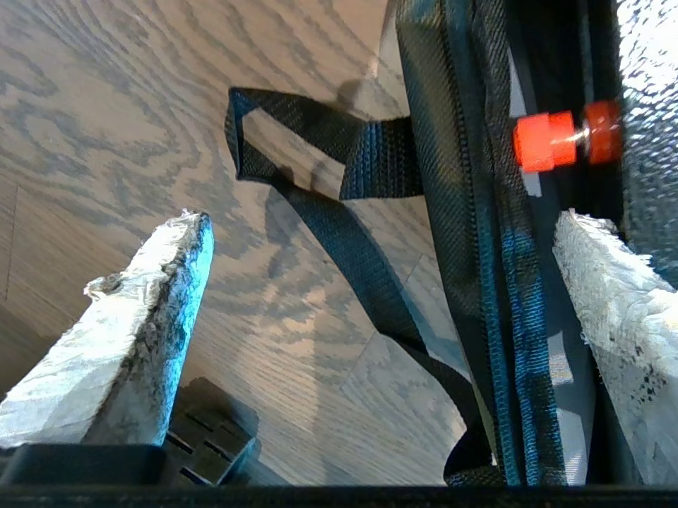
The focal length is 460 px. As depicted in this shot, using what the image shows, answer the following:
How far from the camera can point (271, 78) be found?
0.28 meters

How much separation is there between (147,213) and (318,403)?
191 millimetres

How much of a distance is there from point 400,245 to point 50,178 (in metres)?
0.28

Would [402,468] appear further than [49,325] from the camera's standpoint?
No

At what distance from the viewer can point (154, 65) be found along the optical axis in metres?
0.30

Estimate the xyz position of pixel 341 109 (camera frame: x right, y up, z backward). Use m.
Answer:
(0.001, 0.084, -0.268)

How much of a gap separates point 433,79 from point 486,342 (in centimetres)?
6.9

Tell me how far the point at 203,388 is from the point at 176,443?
7.6cm

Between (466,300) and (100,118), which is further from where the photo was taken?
(100,118)

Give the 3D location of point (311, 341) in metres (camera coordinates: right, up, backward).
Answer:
(-0.020, -0.063, -0.329)

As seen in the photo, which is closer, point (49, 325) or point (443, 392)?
point (443, 392)

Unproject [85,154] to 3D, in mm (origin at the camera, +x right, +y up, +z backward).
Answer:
(-189, 74, -344)

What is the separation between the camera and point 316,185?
0.945ft

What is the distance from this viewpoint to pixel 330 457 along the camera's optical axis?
362 mm

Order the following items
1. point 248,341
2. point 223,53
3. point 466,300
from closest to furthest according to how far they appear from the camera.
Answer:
point 466,300, point 223,53, point 248,341

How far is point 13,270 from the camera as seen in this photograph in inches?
16.56

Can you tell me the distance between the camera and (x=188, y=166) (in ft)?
1.04

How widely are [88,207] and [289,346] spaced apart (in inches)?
7.56

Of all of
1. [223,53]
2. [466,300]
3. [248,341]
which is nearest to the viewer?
[466,300]

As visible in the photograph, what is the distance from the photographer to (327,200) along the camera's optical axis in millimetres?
285

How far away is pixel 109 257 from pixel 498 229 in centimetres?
34.3

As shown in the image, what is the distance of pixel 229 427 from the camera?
34.2 centimetres

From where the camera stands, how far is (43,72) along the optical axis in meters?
0.33
